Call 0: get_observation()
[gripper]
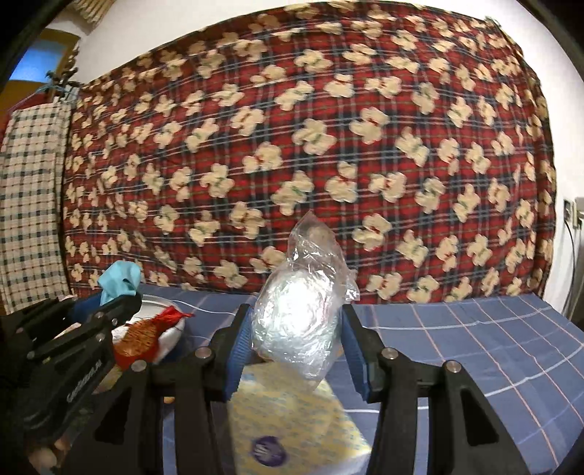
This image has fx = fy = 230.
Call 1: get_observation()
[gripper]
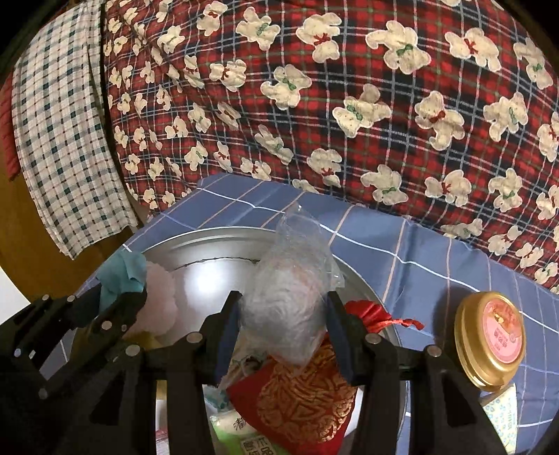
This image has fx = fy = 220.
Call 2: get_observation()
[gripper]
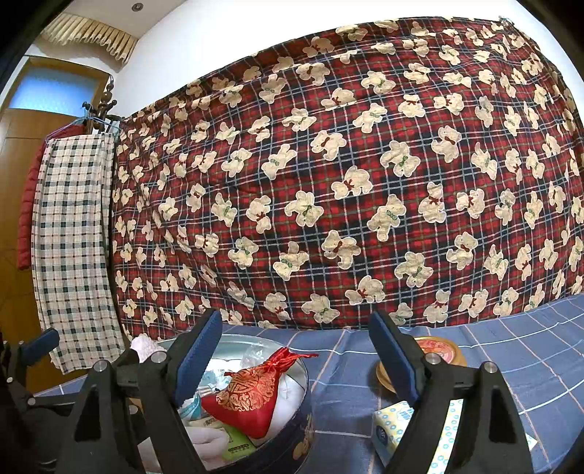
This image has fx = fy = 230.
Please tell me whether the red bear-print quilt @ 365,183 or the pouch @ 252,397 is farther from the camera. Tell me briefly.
The red bear-print quilt.

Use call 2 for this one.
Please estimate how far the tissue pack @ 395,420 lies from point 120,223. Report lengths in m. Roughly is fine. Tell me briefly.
Somewhere around 0.97 m.

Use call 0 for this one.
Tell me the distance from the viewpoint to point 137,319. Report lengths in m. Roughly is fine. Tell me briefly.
I'd estimate 0.32 m.

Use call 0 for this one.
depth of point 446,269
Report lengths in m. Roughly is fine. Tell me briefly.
0.42 m, roughly.

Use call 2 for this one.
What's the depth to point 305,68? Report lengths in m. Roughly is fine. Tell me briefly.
I'd estimate 0.38 m.

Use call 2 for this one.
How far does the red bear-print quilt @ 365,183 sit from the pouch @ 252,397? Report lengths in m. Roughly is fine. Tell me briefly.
It comes to 0.37 m.

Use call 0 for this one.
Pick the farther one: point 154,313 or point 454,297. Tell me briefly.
Point 454,297, it's more distant.

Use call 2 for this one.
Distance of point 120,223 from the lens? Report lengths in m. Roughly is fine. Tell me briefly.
That's 0.67 m.

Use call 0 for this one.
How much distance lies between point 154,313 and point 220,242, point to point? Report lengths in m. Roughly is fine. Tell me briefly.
About 0.20 m.

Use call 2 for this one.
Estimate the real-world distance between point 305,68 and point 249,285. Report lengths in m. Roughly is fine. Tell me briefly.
Straight line: 0.52 m.

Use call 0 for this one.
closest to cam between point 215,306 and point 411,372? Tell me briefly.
The closer one is point 411,372.

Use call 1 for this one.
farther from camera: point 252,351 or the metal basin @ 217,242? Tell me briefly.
The farther one is the metal basin @ 217,242.

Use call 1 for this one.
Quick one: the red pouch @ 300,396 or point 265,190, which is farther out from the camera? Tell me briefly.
Point 265,190 sits farther back.

